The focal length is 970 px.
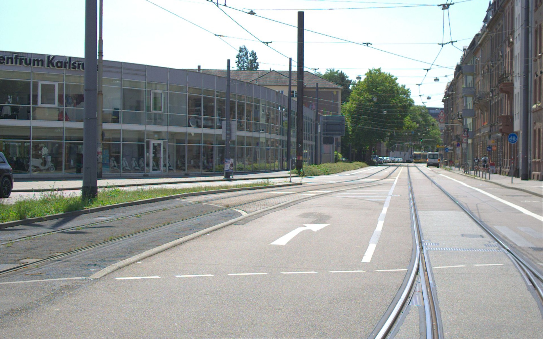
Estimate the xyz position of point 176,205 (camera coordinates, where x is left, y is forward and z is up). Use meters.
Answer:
(2.74, 28.34, -1.15)

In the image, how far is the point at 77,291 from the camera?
10.4m

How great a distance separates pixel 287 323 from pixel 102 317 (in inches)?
67.0

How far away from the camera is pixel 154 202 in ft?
91.2

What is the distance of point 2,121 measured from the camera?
180 feet

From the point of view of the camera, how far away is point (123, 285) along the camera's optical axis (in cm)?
1102

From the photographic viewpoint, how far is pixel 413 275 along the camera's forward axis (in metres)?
12.8

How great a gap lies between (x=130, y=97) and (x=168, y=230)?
139 feet

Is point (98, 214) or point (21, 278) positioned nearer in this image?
point (21, 278)

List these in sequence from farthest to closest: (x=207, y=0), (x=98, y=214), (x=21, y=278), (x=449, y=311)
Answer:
1. (x=207, y=0)
2. (x=98, y=214)
3. (x=21, y=278)
4. (x=449, y=311)

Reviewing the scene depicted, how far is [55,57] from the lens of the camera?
56.5m

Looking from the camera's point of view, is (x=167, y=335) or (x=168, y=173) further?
(x=168, y=173)

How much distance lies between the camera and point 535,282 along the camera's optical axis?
12719 mm

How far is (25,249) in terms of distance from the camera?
1482cm

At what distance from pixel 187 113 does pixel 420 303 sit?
56.9m

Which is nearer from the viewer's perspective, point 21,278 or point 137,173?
point 21,278

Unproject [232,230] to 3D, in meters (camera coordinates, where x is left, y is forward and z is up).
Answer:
(0.73, 19.07, -1.26)

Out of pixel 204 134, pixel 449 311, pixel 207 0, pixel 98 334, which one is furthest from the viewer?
pixel 204 134

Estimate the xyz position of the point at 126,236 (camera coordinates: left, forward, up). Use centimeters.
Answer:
(257, 1744, -126)

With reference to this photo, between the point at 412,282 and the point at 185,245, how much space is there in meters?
4.45

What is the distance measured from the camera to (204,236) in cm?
1725

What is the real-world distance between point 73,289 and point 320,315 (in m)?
2.86

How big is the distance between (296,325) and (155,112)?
179 ft
